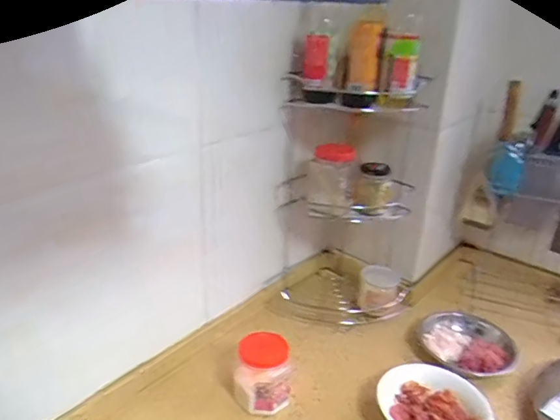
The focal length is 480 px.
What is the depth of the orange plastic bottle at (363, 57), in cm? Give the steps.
Opposite edges: (368, 19), (358, 107)
Physical size ≈ 17.0 cm
Size in pixels = √((368 - 358)² + (107 - 19)²) = 89 px
Depth = focal length · physical size / size in pixels = 480 · 17.0 / 89 = 91.7 cm
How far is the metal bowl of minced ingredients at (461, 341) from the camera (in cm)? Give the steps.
Opposite edges: (418, 325), (516, 365)
Physical size ≈ 23.0 cm
Size in pixels = √((516 - 418)² + (365 - 325)²) = 106 px
Depth = focal length · physical size / size in pixels = 480 · 23.0 / 106 = 104.2 cm
